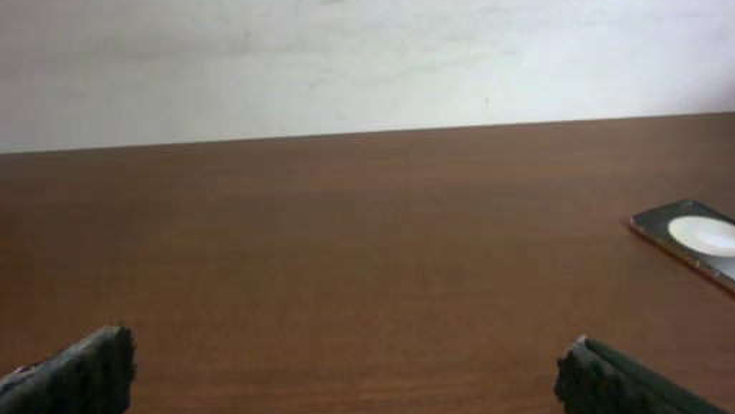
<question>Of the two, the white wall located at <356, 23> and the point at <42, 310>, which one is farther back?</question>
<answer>The white wall located at <356, 23>.</answer>
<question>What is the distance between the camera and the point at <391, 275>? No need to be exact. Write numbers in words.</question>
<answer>Thirty-seven centimetres.</answer>
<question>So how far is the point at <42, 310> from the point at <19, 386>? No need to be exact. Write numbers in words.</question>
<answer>Thirty-six centimetres.</answer>
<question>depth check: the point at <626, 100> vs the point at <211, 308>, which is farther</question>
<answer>The point at <626, 100>.</answer>
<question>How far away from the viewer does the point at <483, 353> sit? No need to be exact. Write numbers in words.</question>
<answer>Thirty centimetres.</answer>
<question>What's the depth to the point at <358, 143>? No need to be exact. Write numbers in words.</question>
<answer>Fifty-eight centimetres.</answer>
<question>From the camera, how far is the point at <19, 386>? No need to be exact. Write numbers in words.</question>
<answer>Seven centimetres.</answer>
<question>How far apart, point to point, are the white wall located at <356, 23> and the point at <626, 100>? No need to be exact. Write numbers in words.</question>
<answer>Thirty-six centimetres.</answer>
